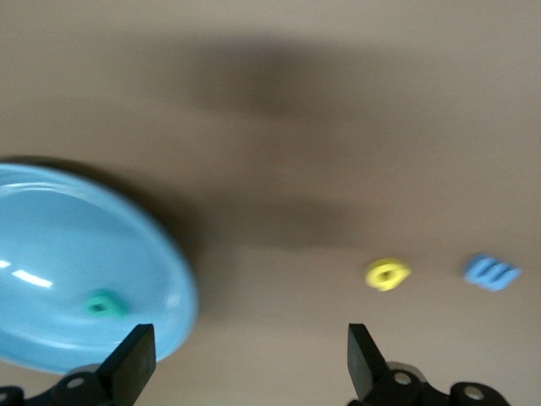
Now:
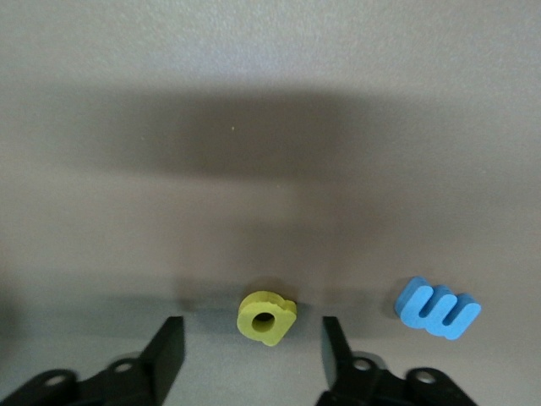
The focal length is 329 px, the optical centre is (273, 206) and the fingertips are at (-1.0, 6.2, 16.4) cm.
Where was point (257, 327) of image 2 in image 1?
[379, 279]
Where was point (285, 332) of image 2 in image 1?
[399, 282]
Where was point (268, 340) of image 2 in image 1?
[383, 287]
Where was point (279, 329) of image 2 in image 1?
[394, 280]
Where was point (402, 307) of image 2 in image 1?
[468, 270]
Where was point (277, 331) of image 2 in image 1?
[393, 281]
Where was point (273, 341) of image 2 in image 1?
[387, 288]
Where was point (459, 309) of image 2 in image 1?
[506, 272]
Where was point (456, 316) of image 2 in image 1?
[503, 276]
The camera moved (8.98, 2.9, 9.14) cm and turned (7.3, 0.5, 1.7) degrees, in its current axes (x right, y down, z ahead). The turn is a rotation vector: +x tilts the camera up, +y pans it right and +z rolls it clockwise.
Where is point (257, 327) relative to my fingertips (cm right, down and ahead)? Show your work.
Same point in image 1: (379, 279)
Lens distortion: small
Corrected for the turn = (379, 279) rotated by (-7.3, -0.5, -1.7) degrees = (383, 321)
Parallax in x = 383 - 257 = 126 px
Pixels from centre = 383 - 273 = 110 px
Depth = (focal length · move right - pixels from centre · move ahead) / parallax = (329 · 8.98 - 110 · 9.14) / 126 = (2954.42 - 1005.4) / 126 = 1949.02 / 126 = 15.5 cm
Right of the camera = (x - centre x) · depth / focal length = (257 - 273) · 15.5 / 329 = -0.8 cm
Down from the camera = (y - centre y) · depth / focal length = (327 - 206) · 15.5 / 329 = 5.7 cm
Offset = (right, down, depth) - fingertips = (-0.8, 5.7, 15.5) - (-1.0, 6.2, 16.4) = (0.2, -0.5, -0.9) cm
Is that point where the fingertips would close? yes
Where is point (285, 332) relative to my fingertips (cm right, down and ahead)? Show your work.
Same point in image 1: (399, 282)
Lens distortion: small
Corrected for the turn = (399, 282) rotated by (-7.3, -0.5, -1.7) degrees = (403, 323)
Parallax in x = 403 - 285 = 118 px
Pixels from centre = 403 - 273 = 130 px
Depth = (focal length · move right - pixels from centre · move ahead) / parallax = (329 · 8.98 - 130 · 9.14) / 118 = (2954.42 - 1188.2) / 118 = 1766.22 / 118 = 15.0 cm
Right of the camera = (x - centre x) · depth / focal length = (285 - 273) · 15.0 / 329 = 0.5 cm
Down from the camera = (y - centre y) · depth / focal length = (332 - 206) · 15.0 / 329 = 5.7 cm
Offset = (right, down, depth) - fingertips = (0.5, 5.7, 15.0) - (-1.0, 6.2, 16.4) = (1.5, -0.5, -1.4) cm
Is that point where the fingertips would close? yes
